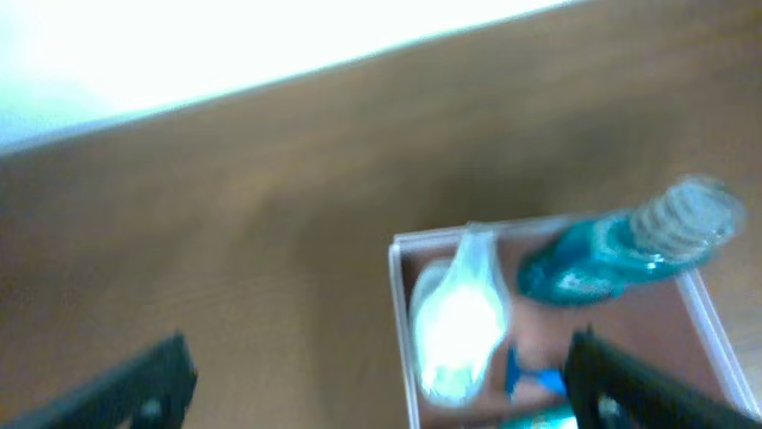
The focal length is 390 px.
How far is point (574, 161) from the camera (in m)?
0.389
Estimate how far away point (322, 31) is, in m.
0.408
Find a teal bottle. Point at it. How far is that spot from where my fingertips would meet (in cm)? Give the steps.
Where the fingertips would meet: at (378, 352), depth ≈ 9.5 cm
Teal bottle: at (625, 249), depth ≈ 20.9 cm
Ahead = object depth - fingertip depth = 20.9 - 9.5 = 11.4 cm
Right of the fingertips ≈ 13.3 cm
Down from the fingertips ≈ -1.5 cm
Straight-line distance = sqrt(ahead^2 + right^2 + down^2) = sqrt(11.4^2 + 13.3^2 + (-1.5)^2) = 17.6 cm
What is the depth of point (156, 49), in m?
0.368
